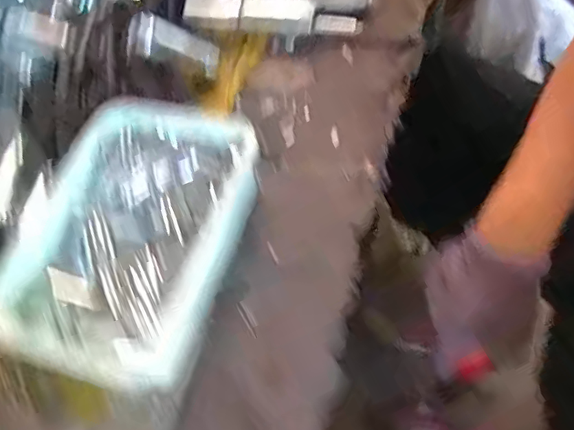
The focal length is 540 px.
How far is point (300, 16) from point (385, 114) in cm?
11.1

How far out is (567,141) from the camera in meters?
0.37

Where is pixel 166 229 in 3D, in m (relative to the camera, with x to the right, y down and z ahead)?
(-0.080, 0.009, 0.356)

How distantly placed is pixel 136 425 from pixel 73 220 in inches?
5.56

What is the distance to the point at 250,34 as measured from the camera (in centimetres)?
44.5

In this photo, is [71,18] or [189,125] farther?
[71,18]

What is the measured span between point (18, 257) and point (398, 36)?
328 millimetres

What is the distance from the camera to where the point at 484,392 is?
0.48m

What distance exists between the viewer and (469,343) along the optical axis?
1.279ft

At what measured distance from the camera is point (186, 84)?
41.8 centimetres

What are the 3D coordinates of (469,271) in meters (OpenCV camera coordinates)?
(0.130, 0.040, 0.387)

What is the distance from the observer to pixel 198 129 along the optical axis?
0.37 meters

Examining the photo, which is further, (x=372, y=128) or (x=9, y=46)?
(x=9, y=46)

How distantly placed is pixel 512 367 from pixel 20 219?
41.5 centimetres

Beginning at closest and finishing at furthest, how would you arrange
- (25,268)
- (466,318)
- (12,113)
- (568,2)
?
(25,268) < (466,318) < (12,113) < (568,2)

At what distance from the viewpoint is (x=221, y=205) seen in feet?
1.11

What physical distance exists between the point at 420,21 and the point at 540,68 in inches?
16.79

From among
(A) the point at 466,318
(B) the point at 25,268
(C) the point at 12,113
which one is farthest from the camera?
(C) the point at 12,113

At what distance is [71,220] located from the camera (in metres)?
0.36

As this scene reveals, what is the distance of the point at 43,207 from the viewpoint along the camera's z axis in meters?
0.36

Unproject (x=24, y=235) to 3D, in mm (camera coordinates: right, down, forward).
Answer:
(-173, 13, 351)

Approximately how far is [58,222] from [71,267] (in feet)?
0.11

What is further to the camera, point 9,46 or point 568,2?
point 568,2
